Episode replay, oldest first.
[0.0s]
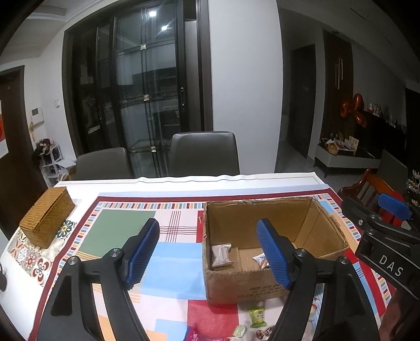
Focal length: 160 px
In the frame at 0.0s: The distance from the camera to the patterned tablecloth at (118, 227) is 17 in.
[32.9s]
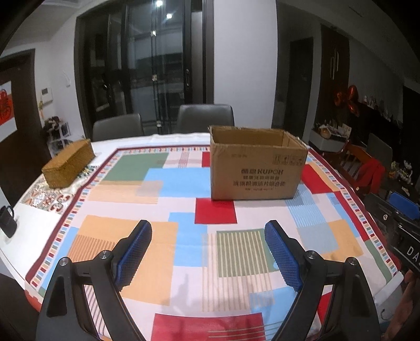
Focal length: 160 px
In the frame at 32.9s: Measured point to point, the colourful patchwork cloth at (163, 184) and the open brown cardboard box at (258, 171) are 11 in apart.
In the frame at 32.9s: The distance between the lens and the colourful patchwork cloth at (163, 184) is 19 in.
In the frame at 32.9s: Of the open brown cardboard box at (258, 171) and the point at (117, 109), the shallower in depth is the open brown cardboard box at (258, 171).
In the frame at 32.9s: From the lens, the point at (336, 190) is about 17 in away.
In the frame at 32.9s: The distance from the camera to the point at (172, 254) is 11 in.
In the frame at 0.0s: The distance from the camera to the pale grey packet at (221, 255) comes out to 12 in.
